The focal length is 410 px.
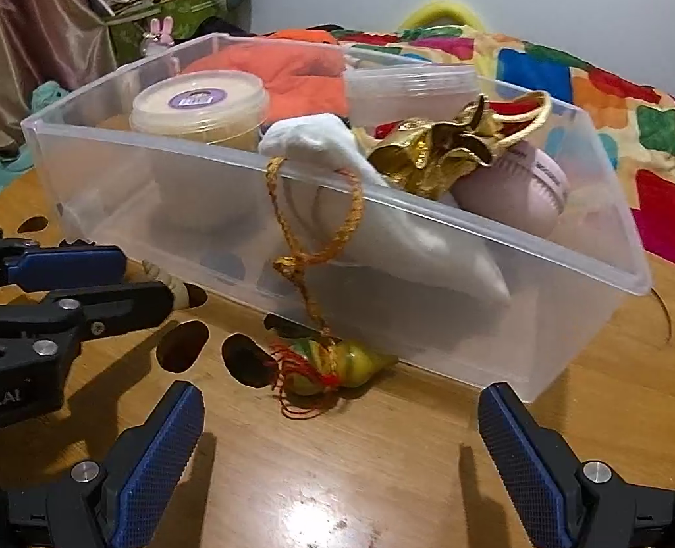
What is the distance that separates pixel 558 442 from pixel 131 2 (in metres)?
1.937

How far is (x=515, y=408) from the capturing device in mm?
93

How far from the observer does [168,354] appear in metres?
0.153

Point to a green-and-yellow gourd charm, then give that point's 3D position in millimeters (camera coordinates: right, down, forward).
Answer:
[339,366], at (1, 32, 136)

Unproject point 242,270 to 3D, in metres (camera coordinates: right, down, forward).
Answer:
(-0.036, -0.002, 0.153)

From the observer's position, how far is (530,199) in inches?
6.30

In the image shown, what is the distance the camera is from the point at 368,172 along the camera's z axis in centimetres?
10.7

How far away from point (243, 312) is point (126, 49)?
1.829m

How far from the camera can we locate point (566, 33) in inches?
46.21

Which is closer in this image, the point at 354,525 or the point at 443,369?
the point at 354,525

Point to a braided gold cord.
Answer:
(356, 206)

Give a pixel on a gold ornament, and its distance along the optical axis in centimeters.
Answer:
[431,156], 12.4 centimeters

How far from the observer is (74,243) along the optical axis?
0.196 m

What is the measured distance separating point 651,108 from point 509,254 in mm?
705

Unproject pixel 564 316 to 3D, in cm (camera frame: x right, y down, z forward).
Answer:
(6.6, 1.2, 10.5)

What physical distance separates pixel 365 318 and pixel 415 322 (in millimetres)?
19

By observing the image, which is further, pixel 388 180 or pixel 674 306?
pixel 674 306

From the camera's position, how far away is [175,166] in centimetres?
12.5

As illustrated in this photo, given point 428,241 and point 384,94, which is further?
point 384,94

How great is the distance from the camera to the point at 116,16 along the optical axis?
129.9 centimetres
